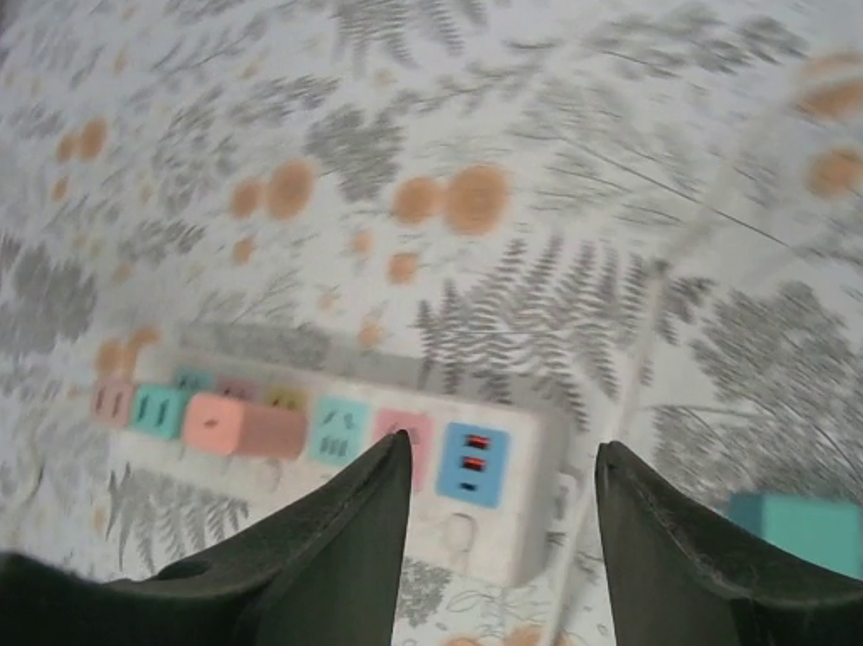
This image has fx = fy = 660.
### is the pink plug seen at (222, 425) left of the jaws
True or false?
true

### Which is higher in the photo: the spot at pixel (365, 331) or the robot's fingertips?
In the photo, the spot at pixel (365, 331) appears higher than the robot's fingertips.

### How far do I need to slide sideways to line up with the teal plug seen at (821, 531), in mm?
111 millimeters right.

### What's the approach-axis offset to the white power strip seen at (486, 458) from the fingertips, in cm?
Around 7.8 centimeters to go.

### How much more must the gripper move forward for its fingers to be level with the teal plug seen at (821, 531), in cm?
2.4 centimeters or so.

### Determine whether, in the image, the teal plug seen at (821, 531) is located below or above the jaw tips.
The teal plug seen at (821, 531) appears below the jaw tips in the image.

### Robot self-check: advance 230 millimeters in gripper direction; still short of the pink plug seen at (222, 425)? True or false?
false

